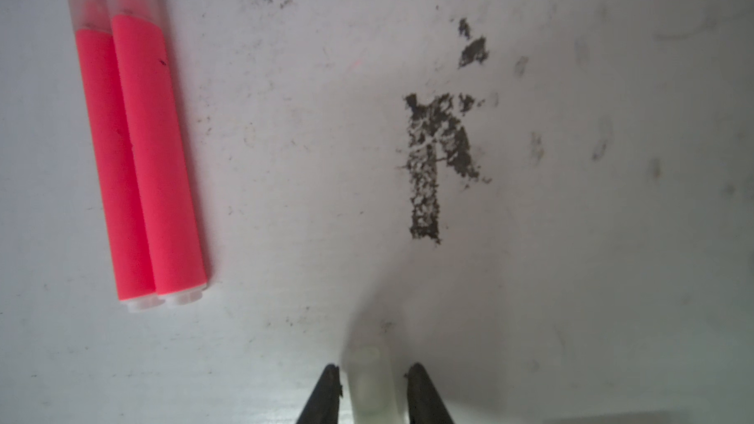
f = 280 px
How much should the hand move up or down, in its own frame, to line up with the translucent cap near 373,404? [centimeters] down 1.5 centimetres
